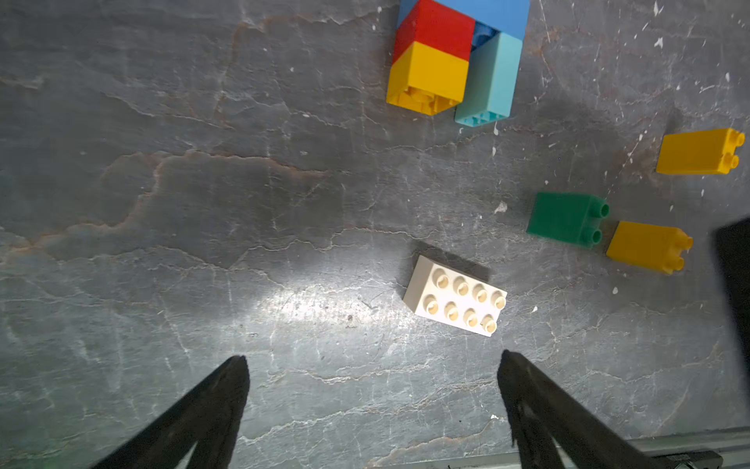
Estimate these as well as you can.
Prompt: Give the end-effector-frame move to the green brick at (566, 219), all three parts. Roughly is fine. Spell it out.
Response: Right by one hundred twenty-nine millimetres / up by eleven millimetres / forward by ninety-six millimetres

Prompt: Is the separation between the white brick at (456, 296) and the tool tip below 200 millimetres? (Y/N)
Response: Y

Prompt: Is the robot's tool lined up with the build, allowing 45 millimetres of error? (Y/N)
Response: N

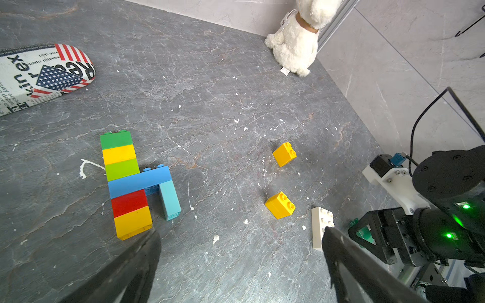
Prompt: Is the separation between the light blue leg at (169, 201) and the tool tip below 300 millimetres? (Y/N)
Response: Y

